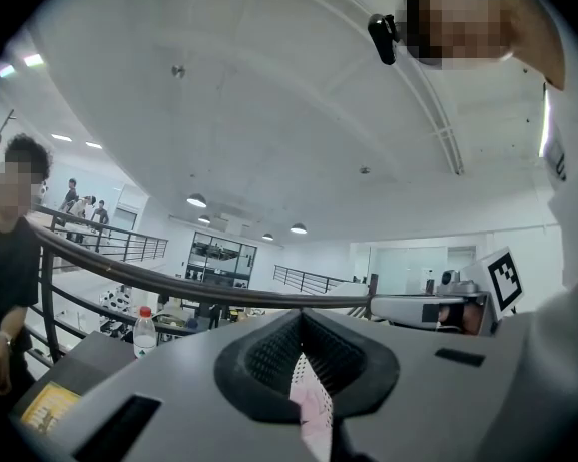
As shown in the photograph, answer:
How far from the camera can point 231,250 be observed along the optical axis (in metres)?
6.11

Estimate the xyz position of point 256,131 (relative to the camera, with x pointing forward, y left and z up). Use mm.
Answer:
(2504, 606, 1843)

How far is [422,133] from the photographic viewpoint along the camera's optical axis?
174.0cm

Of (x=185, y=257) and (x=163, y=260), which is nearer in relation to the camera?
(x=163, y=260)

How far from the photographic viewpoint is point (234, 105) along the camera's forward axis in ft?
6.64

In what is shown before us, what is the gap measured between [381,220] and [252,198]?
12.360 ft

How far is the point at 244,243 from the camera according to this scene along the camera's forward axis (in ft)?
20.29

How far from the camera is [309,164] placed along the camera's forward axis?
3.12 metres

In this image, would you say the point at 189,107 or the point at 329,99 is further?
the point at 189,107

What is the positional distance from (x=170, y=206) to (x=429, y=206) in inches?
309.14

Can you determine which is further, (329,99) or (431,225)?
(431,225)

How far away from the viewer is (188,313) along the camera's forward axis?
5.28 meters

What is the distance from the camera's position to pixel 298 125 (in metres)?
2.29

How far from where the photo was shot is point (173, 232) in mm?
5389

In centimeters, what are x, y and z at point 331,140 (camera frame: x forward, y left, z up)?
(245.1, -75.1, 164.1)

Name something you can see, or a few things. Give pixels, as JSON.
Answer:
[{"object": "pink clothes", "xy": [315, 420]}]

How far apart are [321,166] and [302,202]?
156.1 centimetres

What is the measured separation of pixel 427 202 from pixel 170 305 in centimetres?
940.2
